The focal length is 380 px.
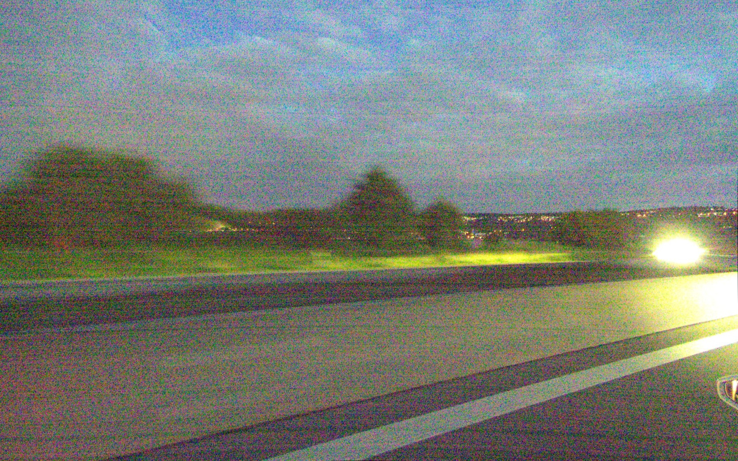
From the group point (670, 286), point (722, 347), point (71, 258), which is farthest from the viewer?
point (71, 258)

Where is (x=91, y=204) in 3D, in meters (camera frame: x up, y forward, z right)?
(1.58, 21.44, -15.86)

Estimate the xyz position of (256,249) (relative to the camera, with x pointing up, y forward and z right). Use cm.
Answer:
(-112, 2626, -802)

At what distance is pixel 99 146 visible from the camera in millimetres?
23051

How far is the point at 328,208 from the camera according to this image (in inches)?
1203

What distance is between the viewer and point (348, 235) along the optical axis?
101 ft

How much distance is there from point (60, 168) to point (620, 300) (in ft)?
89.0

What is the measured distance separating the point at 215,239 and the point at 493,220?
26.9m

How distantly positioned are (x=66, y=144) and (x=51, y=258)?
21.3 feet

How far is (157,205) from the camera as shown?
23.6 meters

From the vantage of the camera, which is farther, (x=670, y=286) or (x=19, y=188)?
(x=19, y=188)

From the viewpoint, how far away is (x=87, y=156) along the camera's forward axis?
2235 cm

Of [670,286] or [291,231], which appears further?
[291,231]

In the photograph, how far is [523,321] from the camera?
472cm

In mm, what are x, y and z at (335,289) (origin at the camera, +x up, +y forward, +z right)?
(-892, 6213, -595)

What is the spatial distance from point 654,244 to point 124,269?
218ft

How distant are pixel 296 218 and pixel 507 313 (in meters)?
24.9

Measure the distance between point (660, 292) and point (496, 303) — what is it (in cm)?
400

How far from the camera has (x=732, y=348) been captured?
522 cm

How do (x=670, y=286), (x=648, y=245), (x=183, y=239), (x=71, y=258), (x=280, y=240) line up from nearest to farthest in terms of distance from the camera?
(x=670, y=286) < (x=71, y=258) < (x=183, y=239) < (x=280, y=240) < (x=648, y=245)

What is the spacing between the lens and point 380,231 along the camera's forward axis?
31.1 m

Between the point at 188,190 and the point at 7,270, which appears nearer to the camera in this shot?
the point at 7,270

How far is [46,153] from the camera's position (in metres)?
22.0
